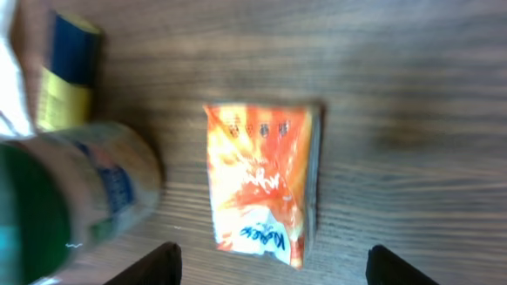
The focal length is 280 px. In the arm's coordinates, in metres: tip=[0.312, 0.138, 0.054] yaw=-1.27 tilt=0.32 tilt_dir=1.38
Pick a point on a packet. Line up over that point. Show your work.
Packet: pixel (262, 138)
Going straight down, the gripper lands at: (295, 219)
Offset right in the picture ≈ -0.016 m
Offset up in the picture ≈ 0.034 m
Picture right, in the arm's axes = (cos(yaw), sin(yaw)) = (cos(-1.27), sin(-1.27)) = (0.296, -0.955)
Picture up, in the arm's axes = (-sin(yaw), cos(yaw)) = (0.955, 0.296)
Move = offset right * picture right + offset up * picture up = -0.016 * (0.296, -0.955) + 0.034 * (0.955, 0.296) = (0.028, 0.025) m
Goal = tip + move = (0.312, 0.138) + (0.028, 0.025) = (0.340, 0.163) m
Length of the move = sqrt(0.028^2 + 0.025^2) = 0.038 m
Already lined up (within 0.02 m)? 0.038 >= 0.02, so no
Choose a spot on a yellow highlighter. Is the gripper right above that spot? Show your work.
Yellow highlighter: pixel (68, 74)
Going straight down, the gripper lands at: (295, 219)
Offset right in the picture ≈ -0.137 m
Offset up in the picture ≈ 0.060 m
Picture right, in the arm's axes = (cos(yaw), sin(yaw)) = (cos(-1.27), sin(-1.27)) = (0.296, -0.955)
Picture up, in the arm's axes = (-sin(yaw), cos(yaw)) = (0.955, 0.296)
Move = offset right * picture right + offset up * picture up = -0.137 * (0.296, -0.955) + 0.060 * (0.955, 0.296) = (0.017, 0.149) m
Goal = tip + move = (0.312, 0.138) + (0.017, 0.149) = (0.329, 0.287) m
Length of the move = sqrt(0.017^2 + 0.149^2) = 0.150 m
Lined up (within 0.02 m)? 0.150 >= 0.02, so no
